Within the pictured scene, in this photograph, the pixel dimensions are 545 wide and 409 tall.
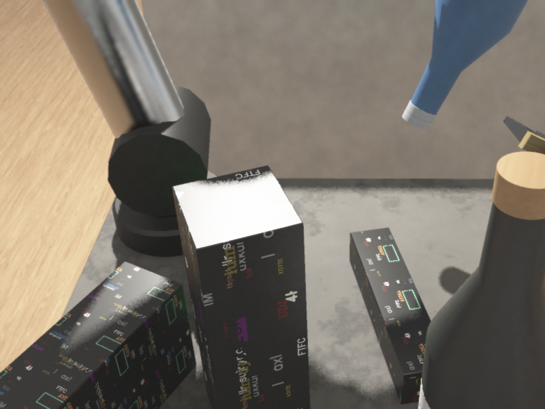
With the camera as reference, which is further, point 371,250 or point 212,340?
point 371,250

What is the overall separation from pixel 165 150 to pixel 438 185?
333 millimetres

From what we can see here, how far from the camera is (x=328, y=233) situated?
76.7 cm

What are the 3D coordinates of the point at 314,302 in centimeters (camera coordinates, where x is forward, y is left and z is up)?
(68.3, -4.0, -9.4)

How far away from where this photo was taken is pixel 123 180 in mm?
699

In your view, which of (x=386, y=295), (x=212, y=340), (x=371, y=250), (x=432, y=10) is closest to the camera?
(x=212, y=340)

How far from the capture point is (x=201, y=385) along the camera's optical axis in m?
0.61

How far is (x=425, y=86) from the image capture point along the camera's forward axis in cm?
68.2

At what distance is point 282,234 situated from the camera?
436 mm

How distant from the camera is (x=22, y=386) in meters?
0.49

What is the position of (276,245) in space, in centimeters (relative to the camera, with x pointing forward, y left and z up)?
(44.0, -0.3, -2.6)

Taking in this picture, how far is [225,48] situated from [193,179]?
0.37 metres

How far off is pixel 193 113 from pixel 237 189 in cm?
28.2

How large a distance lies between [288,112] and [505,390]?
0.76m

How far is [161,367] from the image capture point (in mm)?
577

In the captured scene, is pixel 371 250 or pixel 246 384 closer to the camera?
pixel 246 384

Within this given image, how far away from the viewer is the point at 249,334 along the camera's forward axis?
476mm

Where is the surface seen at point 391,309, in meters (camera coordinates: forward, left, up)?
(0.617, -0.104, -0.092)

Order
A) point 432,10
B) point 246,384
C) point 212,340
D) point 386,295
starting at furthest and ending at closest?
point 432,10, point 386,295, point 246,384, point 212,340

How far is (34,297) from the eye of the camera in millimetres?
1937

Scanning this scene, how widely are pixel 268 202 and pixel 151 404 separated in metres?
0.23

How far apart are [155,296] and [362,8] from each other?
1.872 feet
